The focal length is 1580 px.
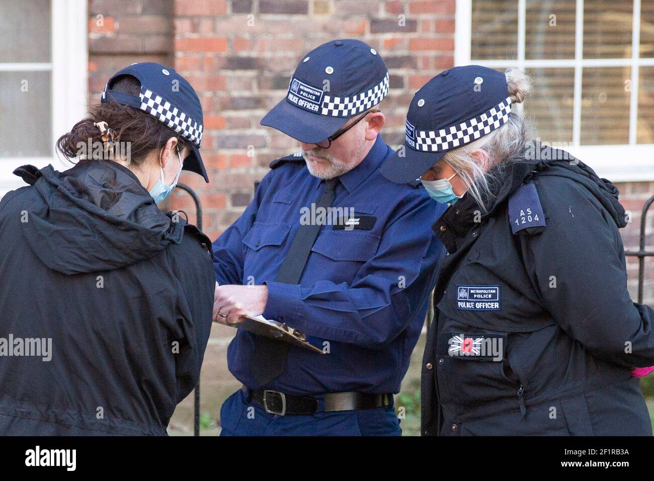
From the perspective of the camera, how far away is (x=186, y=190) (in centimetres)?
737

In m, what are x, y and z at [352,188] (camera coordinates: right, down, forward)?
(0.09, -0.18, 5.54)

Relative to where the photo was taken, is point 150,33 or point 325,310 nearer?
point 325,310

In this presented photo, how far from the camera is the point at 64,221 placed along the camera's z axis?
381 centimetres

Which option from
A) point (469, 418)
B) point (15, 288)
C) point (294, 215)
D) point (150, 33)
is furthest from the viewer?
point (150, 33)

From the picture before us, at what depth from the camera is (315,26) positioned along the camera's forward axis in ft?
29.9

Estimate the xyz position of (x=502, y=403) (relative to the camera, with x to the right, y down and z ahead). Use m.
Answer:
(0.49, 0.45, 4.39)

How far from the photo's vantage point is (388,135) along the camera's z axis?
938 cm

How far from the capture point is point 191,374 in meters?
4.30

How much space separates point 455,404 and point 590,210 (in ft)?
2.44

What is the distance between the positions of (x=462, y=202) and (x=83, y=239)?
50.2 inches

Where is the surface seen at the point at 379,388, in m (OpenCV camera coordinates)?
(0.18, 0.50, 5.34)

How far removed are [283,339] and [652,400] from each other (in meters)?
5.52

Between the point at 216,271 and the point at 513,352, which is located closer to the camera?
the point at 513,352

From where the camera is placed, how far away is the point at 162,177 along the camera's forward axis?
170 inches

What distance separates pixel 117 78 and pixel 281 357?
1371 millimetres

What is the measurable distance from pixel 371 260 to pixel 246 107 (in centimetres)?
407

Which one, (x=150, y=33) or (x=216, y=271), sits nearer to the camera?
(x=216, y=271)

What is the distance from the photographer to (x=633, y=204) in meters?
10.1

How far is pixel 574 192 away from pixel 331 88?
1.29 meters

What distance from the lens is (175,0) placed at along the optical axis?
8.90 meters

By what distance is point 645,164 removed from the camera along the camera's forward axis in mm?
10305

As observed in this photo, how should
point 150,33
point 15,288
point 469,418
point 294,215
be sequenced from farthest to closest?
point 150,33 → point 294,215 → point 469,418 → point 15,288
